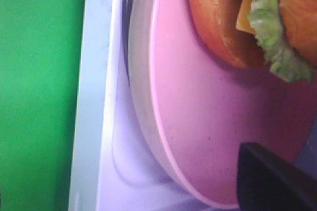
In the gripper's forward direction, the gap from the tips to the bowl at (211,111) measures 134 mm.
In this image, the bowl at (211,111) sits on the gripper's right.
